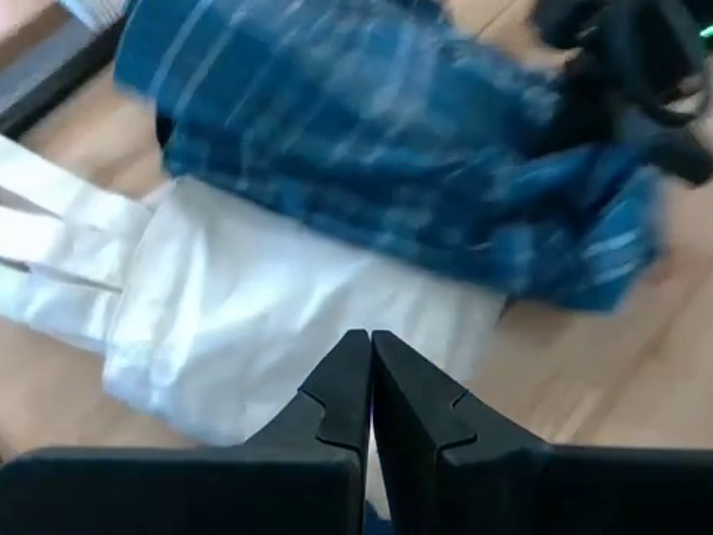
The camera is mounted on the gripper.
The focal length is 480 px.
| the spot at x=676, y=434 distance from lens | 34.9 cm |
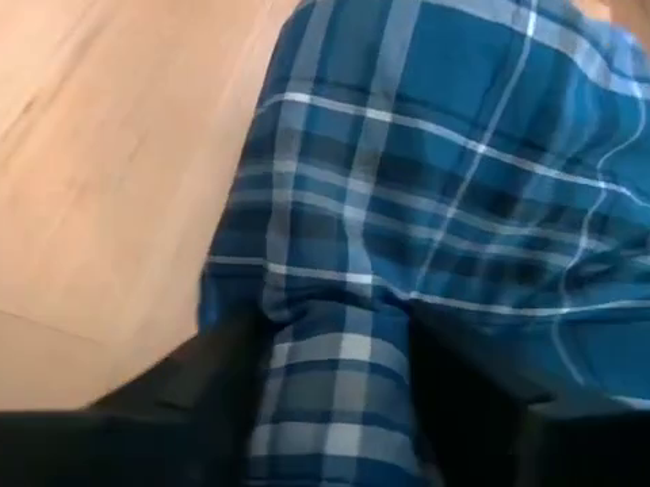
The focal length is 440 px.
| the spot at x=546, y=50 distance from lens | 11.8 cm |
